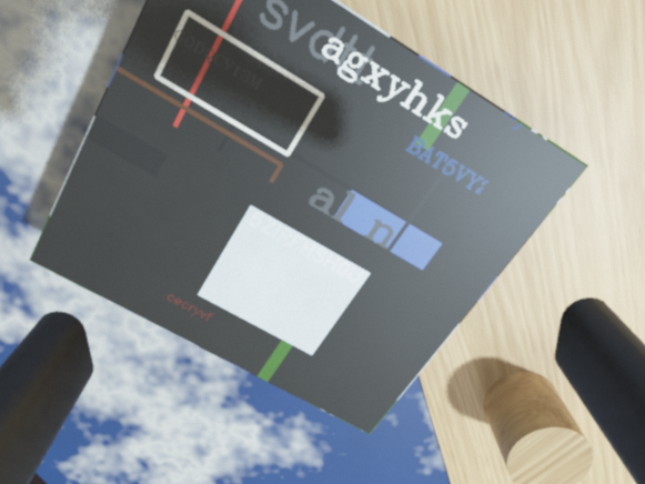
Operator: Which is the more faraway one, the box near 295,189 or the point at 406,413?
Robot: point at 406,413
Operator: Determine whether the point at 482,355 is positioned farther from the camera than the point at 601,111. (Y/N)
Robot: Y.
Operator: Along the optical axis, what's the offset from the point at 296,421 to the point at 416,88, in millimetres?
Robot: -90
